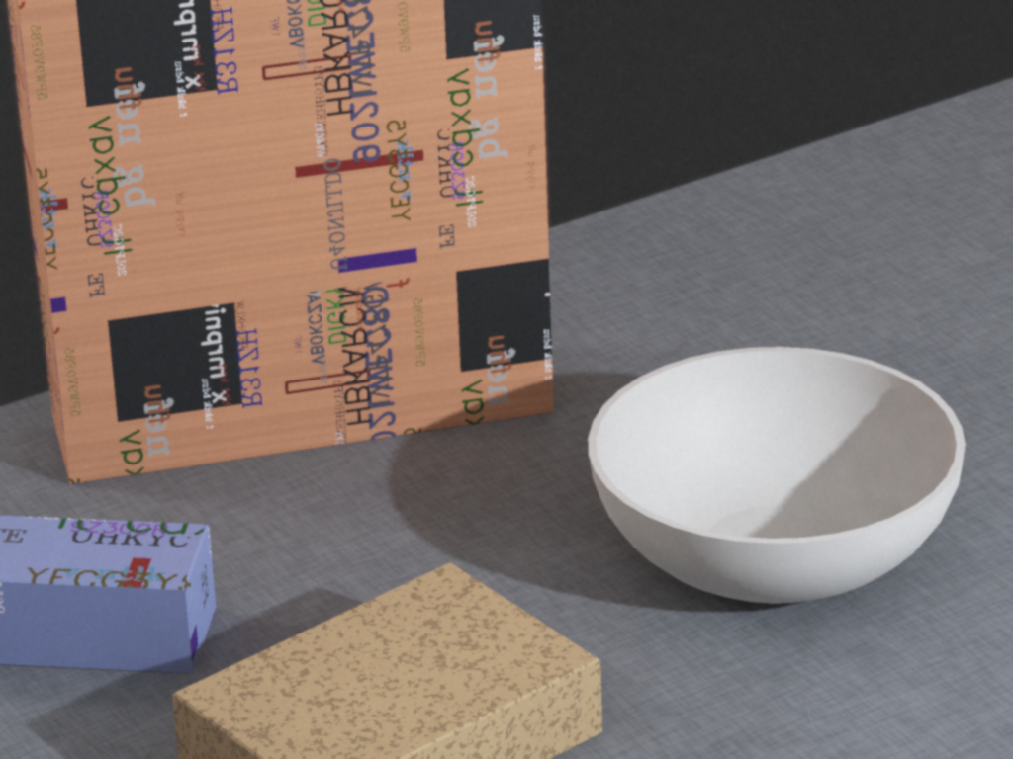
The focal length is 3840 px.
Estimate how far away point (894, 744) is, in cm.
132.9
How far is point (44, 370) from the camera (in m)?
2.896
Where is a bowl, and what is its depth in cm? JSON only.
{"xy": [776, 469], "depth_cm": 146.7}
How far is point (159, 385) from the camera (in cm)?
148.0
